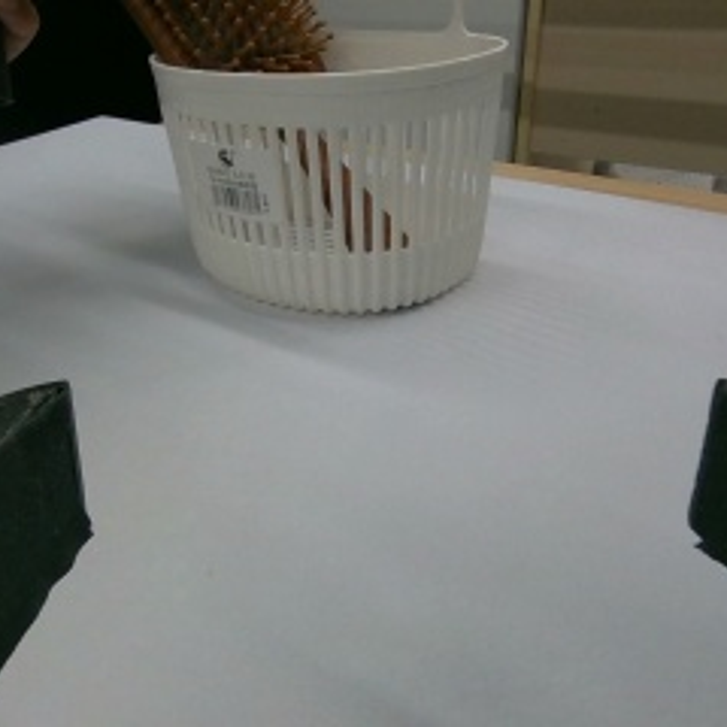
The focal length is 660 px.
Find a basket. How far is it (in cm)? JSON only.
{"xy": [340, 183], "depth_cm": 25.8}
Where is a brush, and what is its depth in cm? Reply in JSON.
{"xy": [237, 34], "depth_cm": 29.8}
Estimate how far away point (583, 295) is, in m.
0.30
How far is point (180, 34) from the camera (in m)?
0.30
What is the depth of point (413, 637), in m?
0.16
